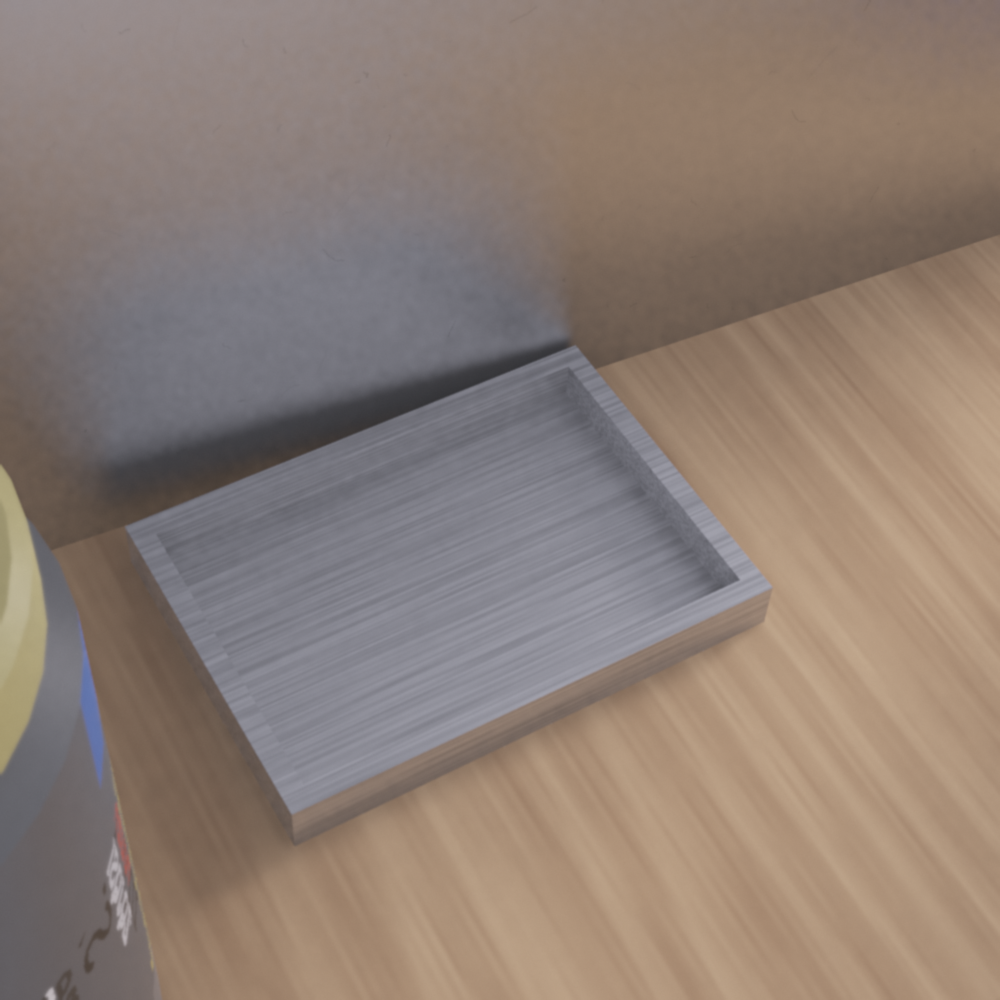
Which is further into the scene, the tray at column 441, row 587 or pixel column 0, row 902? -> tray at column 441, row 587
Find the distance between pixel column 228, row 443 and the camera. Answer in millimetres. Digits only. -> 377
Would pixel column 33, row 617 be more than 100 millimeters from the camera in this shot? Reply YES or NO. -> YES
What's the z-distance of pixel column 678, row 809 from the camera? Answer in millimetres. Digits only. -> 346
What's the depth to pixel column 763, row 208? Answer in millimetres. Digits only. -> 398
